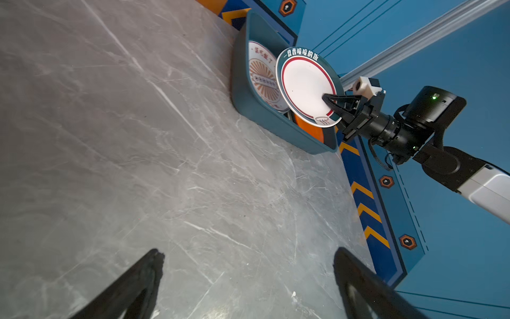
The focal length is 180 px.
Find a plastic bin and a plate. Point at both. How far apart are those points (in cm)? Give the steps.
Plastic bin: at (257, 31), depth ~ 43.8 cm
Plate: at (307, 78), depth ~ 41.0 cm
Gap across the image ~ 16.2 cm
Depth gap = 43.8 - 41.0 = 2.8 cm
Straight-line distance = sqrt(gap across the image**2 + depth gap**2) = sqrt(16.2**2 + 2.8**2) = 16.4 cm
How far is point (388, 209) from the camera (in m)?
0.66
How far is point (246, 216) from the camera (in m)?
0.31
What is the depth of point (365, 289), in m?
0.07
